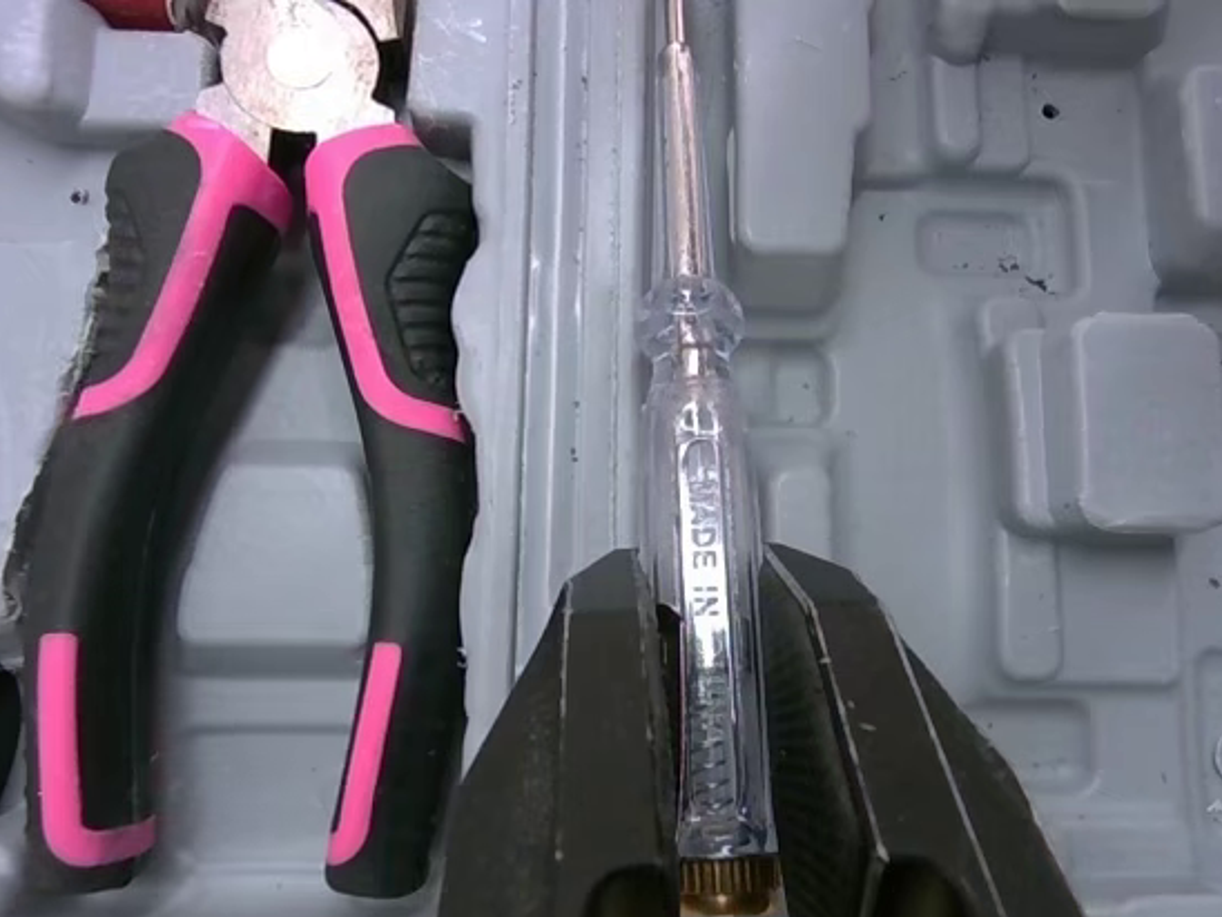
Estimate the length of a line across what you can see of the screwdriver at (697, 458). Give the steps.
Real size ≈ 1.2 cm
Edges: (645, 461), (745, 456)
Size in pixels = √((745 - 645)² + (461 - 456)²) = 100 px
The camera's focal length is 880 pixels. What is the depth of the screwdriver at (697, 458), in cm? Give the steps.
Distance from the camera = focal length × real size / size in pixels = 880 × 1.2 / 100 = 10.6 cm
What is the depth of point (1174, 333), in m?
0.118
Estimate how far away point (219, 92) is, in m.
0.122
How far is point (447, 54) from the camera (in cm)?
12.3
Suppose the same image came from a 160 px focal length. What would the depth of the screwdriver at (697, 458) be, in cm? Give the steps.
Distance from the camera = focal length × real size / size in pixels = 160 × 1.2 / 100 = 1.9 cm
